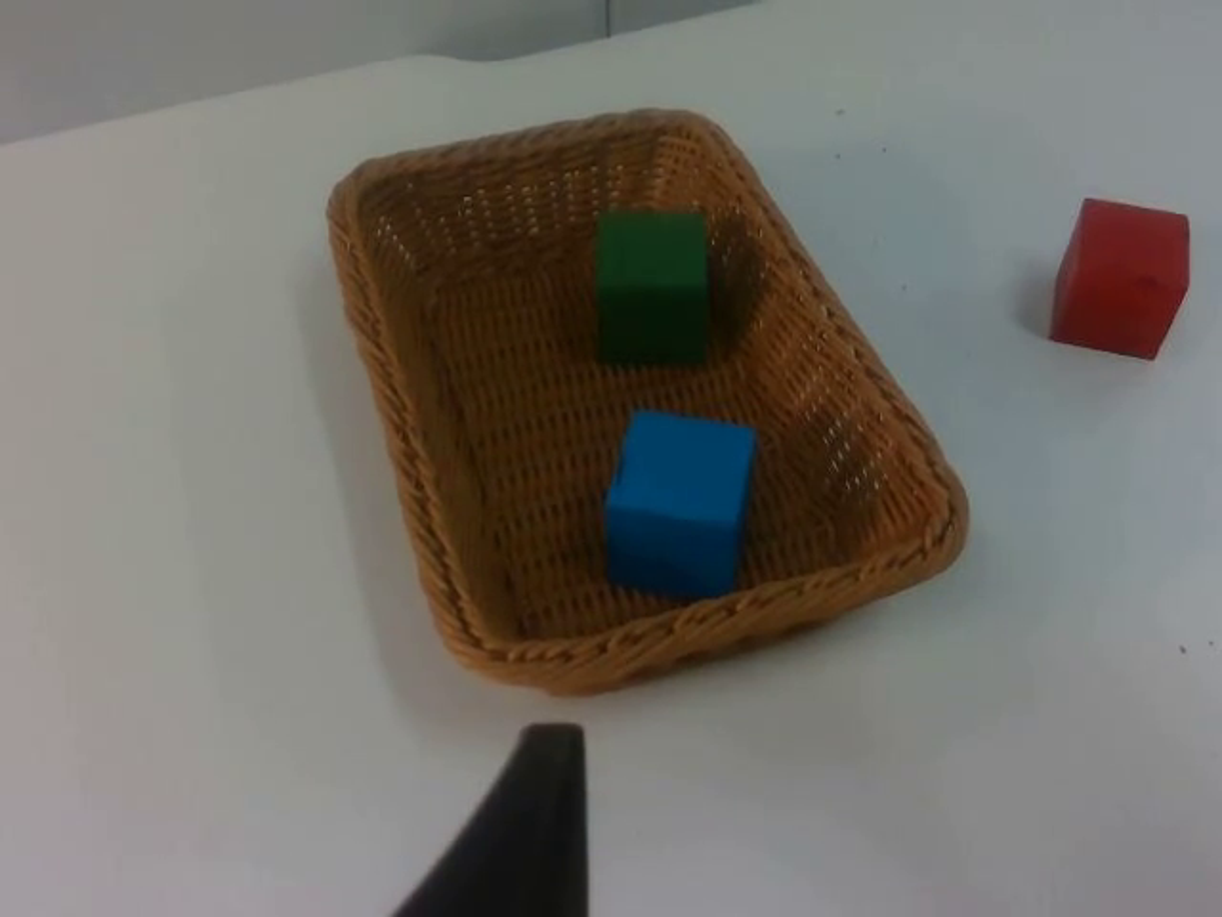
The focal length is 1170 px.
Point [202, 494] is 0.0 cm above the work surface.
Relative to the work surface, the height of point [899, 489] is 4.9 cm.
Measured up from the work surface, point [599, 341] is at 2.6 cm.
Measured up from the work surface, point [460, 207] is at 4.4 cm.
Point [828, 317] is 6.1 cm above the work surface.
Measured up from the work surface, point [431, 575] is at 6.2 cm.
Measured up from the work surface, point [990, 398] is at 0.0 cm.
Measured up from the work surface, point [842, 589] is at 6.1 cm.
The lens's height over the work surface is 39.2 cm.
